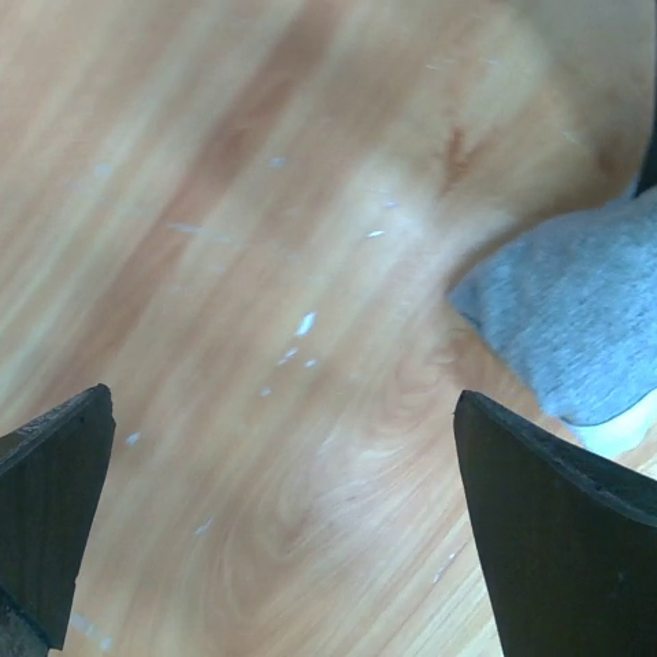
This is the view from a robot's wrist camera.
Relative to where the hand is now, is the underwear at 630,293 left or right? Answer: right
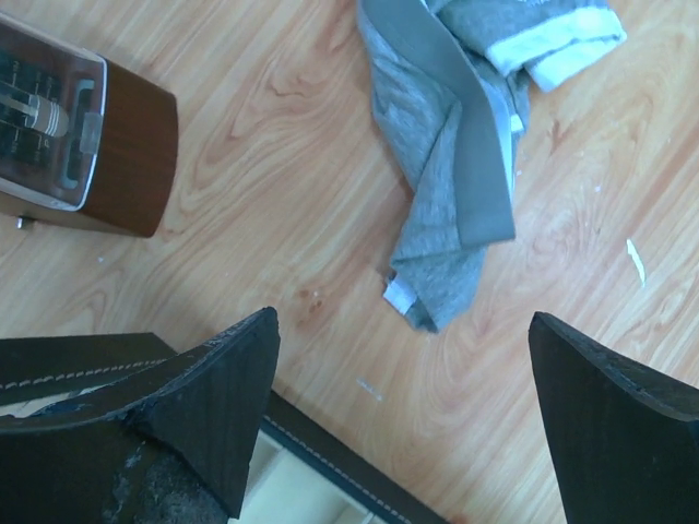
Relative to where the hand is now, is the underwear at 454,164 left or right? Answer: right
